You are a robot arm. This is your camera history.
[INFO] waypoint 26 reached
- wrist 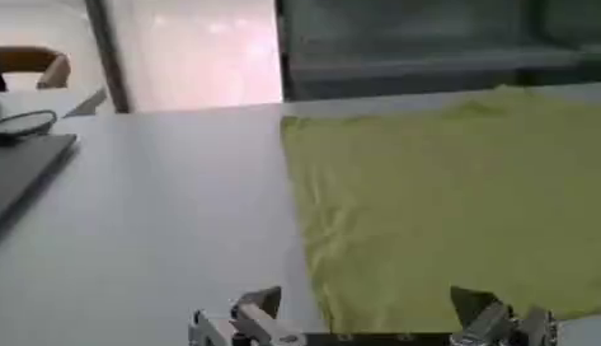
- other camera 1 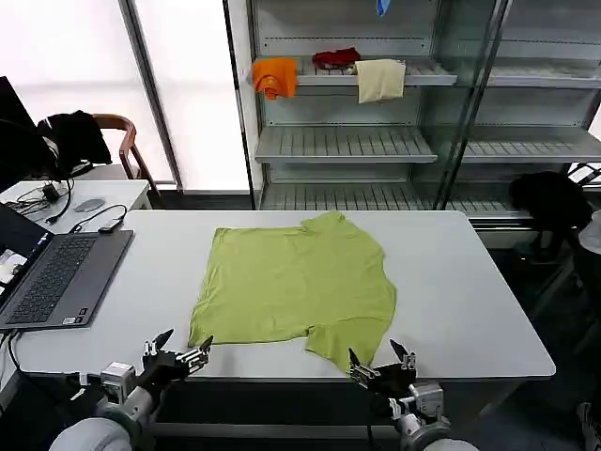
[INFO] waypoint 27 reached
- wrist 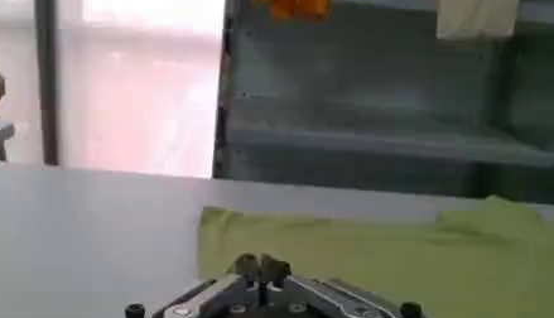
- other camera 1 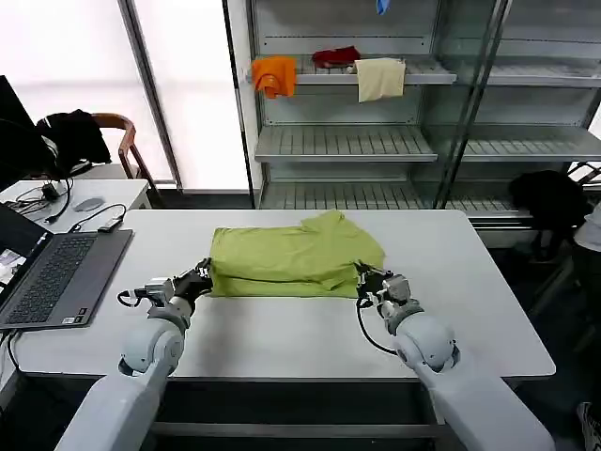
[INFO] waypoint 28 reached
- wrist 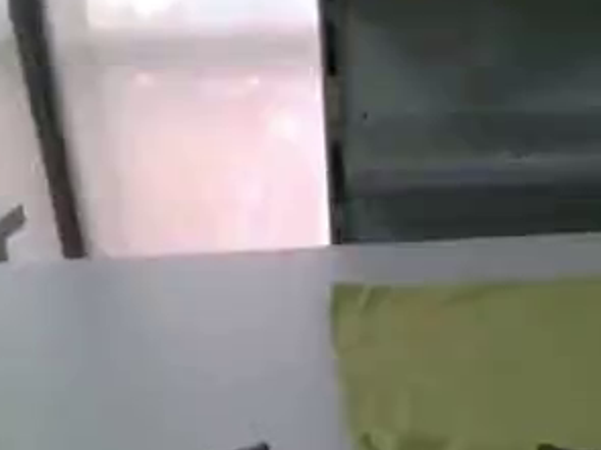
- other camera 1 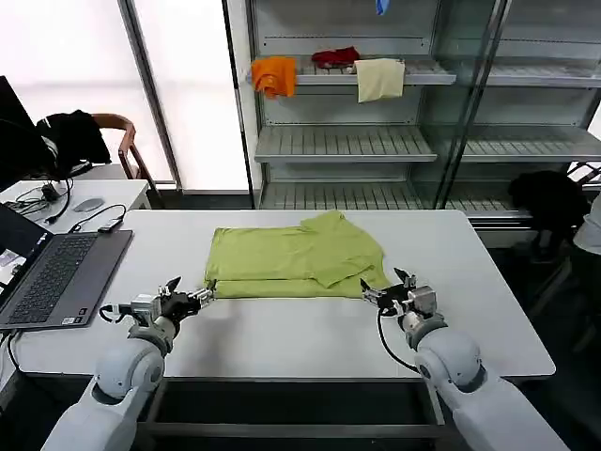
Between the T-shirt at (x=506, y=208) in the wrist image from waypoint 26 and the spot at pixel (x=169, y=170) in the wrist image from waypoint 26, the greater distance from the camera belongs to the spot at pixel (x=169, y=170) in the wrist image from waypoint 26.
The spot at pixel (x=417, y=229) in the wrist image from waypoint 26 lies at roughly 34 centimetres from the camera.
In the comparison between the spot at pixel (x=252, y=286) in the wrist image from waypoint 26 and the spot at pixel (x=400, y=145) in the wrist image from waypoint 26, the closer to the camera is the spot at pixel (x=252, y=286) in the wrist image from waypoint 26.
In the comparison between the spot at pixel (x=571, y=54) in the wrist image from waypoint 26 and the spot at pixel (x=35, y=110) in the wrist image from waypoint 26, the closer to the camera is the spot at pixel (x=35, y=110) in the wrist image from waypoint 26.
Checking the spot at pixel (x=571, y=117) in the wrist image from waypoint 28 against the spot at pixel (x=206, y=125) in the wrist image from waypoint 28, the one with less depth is the spot at pixel (x=571, y=117) in the wrist image from waypoint 28.
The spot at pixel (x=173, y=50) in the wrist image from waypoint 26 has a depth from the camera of 176 centimetres.
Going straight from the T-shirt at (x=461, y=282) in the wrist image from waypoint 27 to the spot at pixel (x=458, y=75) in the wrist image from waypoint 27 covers 124 centimetres.
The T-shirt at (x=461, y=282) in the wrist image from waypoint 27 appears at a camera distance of 38 centimetres.
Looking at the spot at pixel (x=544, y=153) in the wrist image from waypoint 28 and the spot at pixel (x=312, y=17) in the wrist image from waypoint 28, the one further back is the spot at pixel (x=312, y=17) in the wrist image from waypoint 28.
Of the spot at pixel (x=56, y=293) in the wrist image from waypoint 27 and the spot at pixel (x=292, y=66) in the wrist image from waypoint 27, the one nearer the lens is the spot at pixel (x=56, y=293) in the wrist image from waypoint 27.
